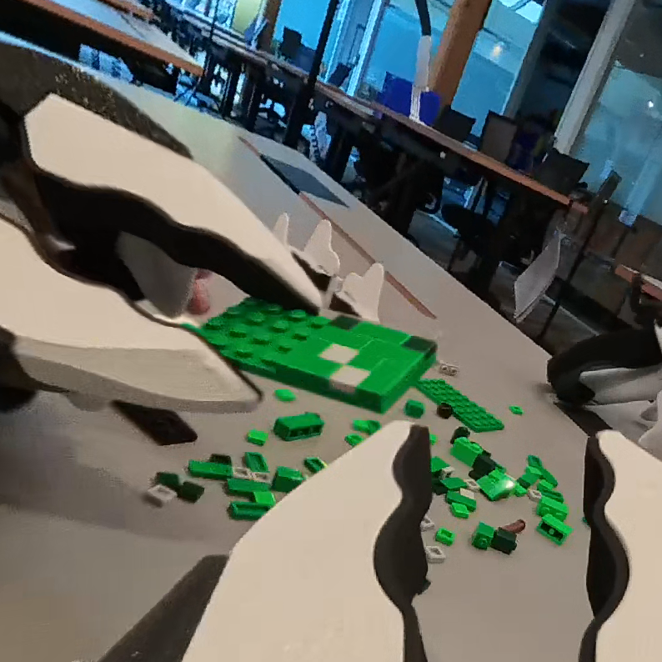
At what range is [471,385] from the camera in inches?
20.24

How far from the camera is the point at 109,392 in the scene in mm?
198

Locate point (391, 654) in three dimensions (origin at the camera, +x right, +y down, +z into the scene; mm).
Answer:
(6, 37, 72)

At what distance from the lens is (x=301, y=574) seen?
89 millimetres

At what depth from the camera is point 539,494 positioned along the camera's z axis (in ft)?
1.182

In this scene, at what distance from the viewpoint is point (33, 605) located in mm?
203

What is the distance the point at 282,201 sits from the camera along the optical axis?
107.5cm

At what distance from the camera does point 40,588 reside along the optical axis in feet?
0.690

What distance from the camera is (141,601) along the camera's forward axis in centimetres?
21.3

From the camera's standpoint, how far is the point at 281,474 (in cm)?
29.1
